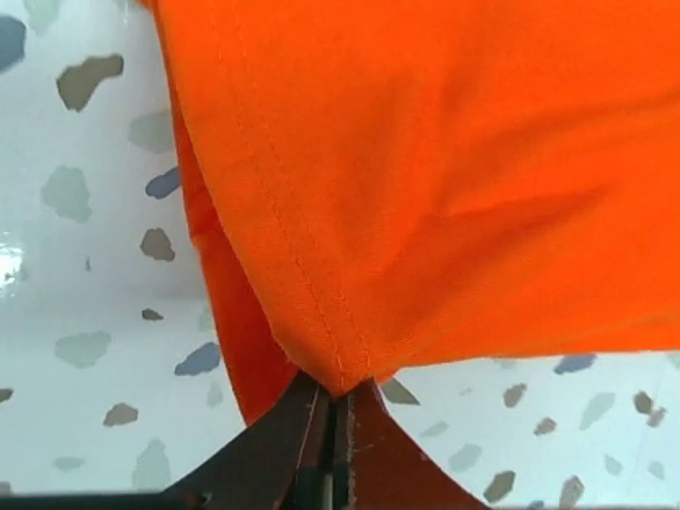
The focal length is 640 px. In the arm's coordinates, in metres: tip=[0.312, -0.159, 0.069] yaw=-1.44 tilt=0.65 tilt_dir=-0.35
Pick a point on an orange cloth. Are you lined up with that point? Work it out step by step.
Orange cloth: at (491, 120)
Where the gripper would land if it went straight down: (284, 293)
Offset right in the picture ~ 0.069 m
Offset up in the picture ~ 0.052 m
Picture right, in the arm's axes = (cos(yaw), sin(yaw)) = (cos(-1.44), sin(-1.44)) = (0.130, -0.991)
Picture up, in the arm's axes = (-sin(yaw), cos(yaw)) = (0.991, 0.130)
Move = offset right * picture right + offset up * picture up = 0.069 * (0.130, -0.991) + 0.052 * (0.991, 0.130) = (0.061, -0.062) m
Goal = tip + move = (0.312, -0.159) + (0.061, -0.062) = (0.373, -0.221) m
Length of the move = sqrt(0.061**2 + (-0.062)**2) = 0.087 m
Lined up (within 0.02 m)? 0.087 >= 0.02, so no
